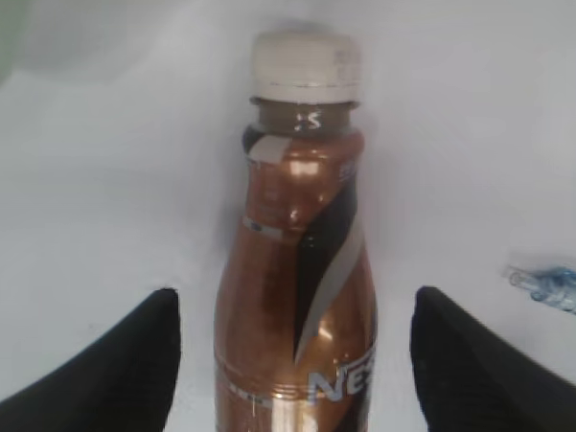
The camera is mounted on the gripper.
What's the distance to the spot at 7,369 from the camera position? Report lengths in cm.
21.3 cm
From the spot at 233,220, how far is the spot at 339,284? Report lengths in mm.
60 mm
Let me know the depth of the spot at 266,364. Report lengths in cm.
14.3 cm
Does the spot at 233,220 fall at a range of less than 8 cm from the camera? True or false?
false
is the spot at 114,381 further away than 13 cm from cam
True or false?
false
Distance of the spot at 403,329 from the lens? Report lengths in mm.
202 mm
